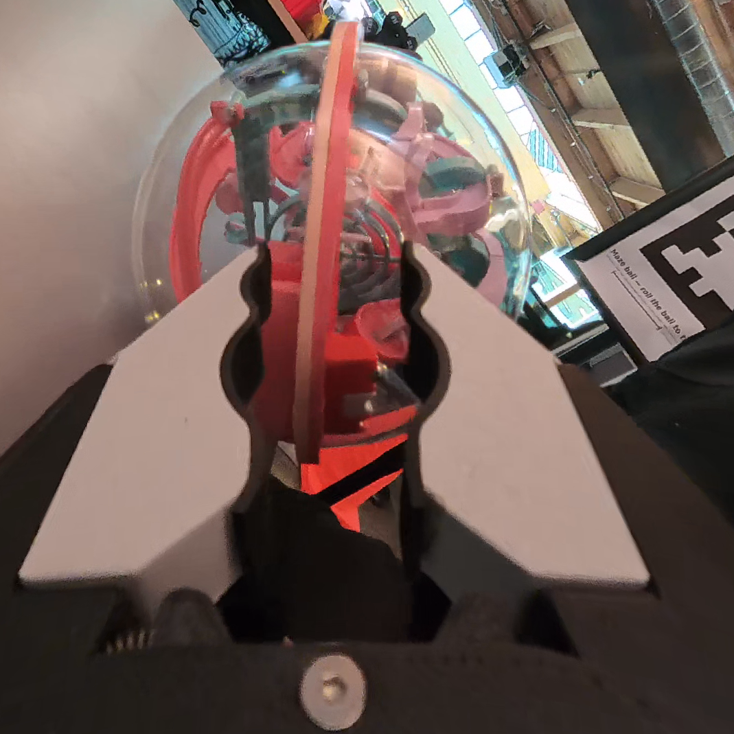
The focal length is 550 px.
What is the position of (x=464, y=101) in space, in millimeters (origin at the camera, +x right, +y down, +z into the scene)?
(32, -91, 178)

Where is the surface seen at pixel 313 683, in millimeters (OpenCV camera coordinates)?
(-5, 28, 54)

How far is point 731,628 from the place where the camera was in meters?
0.063

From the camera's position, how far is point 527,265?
186 mm

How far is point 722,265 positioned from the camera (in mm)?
714

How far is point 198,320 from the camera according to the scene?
102mm

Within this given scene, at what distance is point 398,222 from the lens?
15.8 centimetres

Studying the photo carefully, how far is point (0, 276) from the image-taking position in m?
0.169

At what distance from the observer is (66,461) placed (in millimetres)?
75

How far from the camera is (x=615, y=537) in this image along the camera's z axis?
7.1 centimetres

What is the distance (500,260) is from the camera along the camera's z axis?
174mm

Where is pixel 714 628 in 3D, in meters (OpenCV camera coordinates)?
(0.036, 0.026, 0.063)
